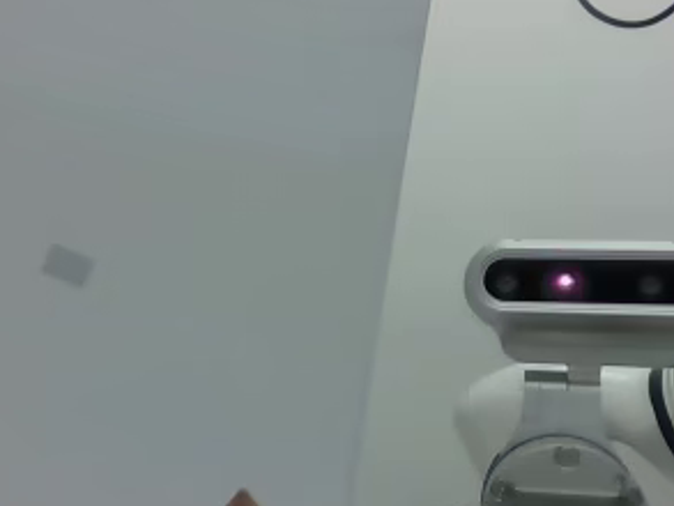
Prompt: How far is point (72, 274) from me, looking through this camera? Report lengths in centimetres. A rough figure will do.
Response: Approximately 81 cm

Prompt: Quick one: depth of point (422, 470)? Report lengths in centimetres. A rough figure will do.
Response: Approximately 159 cm

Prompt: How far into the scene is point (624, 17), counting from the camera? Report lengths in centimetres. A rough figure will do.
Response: Approximately 163 cm

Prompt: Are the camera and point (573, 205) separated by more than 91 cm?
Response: Yes

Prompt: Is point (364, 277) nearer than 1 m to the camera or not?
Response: Yes

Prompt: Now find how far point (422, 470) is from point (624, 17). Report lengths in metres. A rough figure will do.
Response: Approximately 0.56 m

